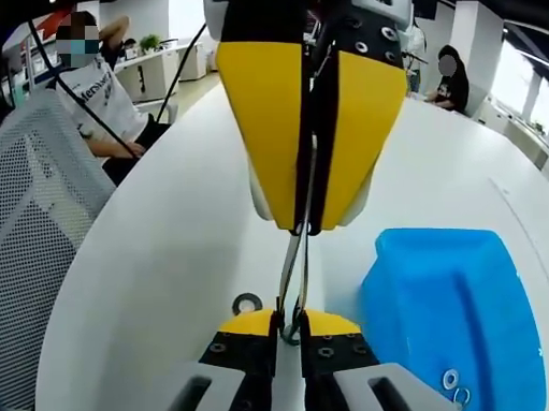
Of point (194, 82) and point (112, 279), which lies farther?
point (194, 82)

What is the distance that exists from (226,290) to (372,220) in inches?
5.54

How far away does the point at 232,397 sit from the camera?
4.4 cm

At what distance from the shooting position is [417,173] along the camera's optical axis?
25.9 cm

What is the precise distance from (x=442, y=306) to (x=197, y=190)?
0.801 feet

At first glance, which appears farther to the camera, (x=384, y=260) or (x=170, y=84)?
(x=170, y=84)

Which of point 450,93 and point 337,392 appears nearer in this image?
point 337,392

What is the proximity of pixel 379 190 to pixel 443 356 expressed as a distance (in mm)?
180

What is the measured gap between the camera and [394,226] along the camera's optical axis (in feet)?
0.627

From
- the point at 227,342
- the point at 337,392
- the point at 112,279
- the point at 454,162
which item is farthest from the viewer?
the point at 454,162

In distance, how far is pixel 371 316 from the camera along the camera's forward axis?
120 mm

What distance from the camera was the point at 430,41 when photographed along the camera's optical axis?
2.436 metres

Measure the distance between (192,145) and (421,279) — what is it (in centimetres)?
29.9

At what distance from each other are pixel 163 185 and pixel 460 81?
2.256m

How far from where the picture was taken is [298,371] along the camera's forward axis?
0.107m

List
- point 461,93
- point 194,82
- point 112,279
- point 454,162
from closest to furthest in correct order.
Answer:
point 112,279 < point 454,162 < point 461,93 < point 194,82

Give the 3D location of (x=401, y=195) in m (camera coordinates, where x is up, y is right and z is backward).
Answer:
(0.011, 0.139, -0.223)

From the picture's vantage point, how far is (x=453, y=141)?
0.372 meters

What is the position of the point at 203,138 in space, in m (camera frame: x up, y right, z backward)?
(0.093, -0.100, -0.298)

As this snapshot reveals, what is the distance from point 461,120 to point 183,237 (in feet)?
2.757

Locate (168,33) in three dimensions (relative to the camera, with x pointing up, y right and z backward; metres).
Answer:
(3.312, -2.152, -3.106)

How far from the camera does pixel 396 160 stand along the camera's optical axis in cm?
27.9

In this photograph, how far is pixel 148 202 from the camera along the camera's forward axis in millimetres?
205
